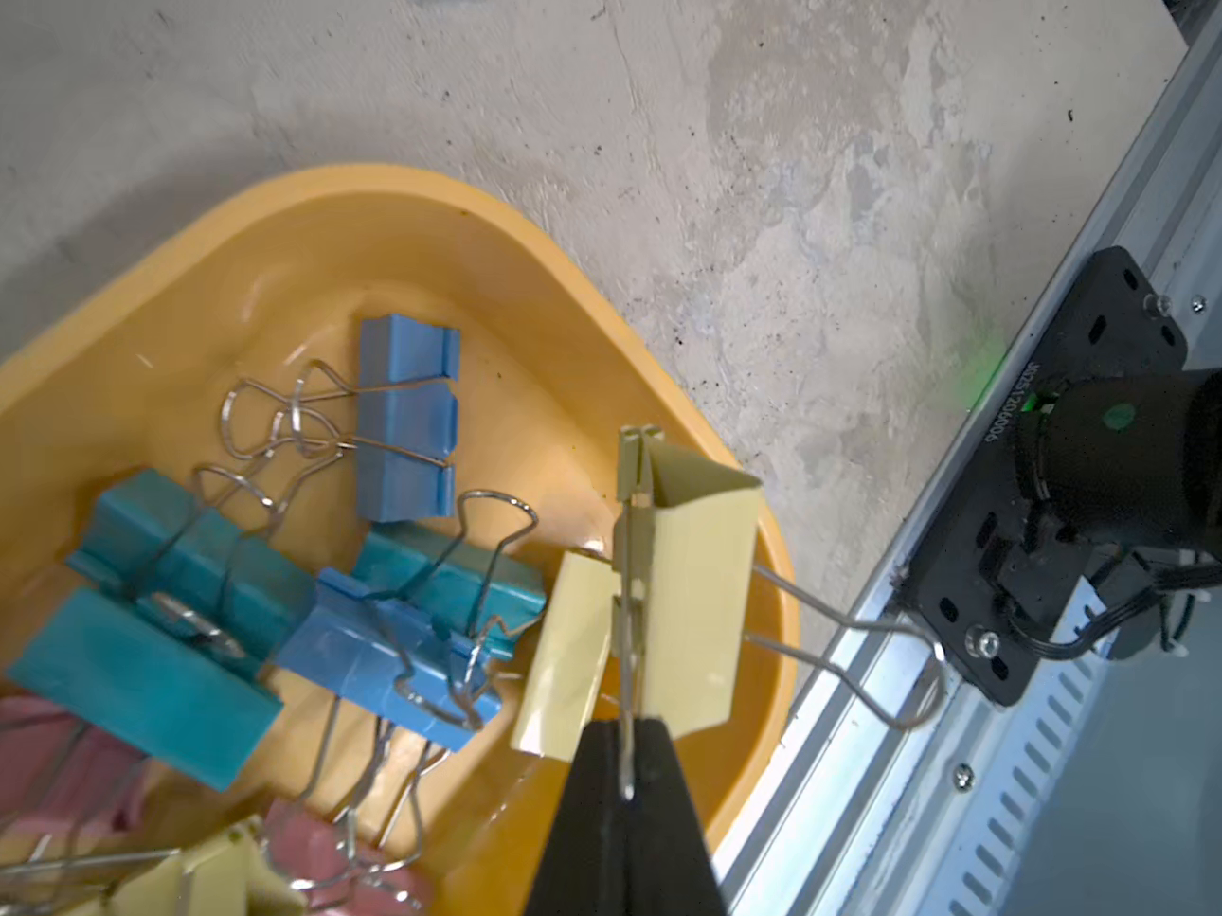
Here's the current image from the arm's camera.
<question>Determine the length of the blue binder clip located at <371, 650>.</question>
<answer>Approximately 0.052 metres.</answer>
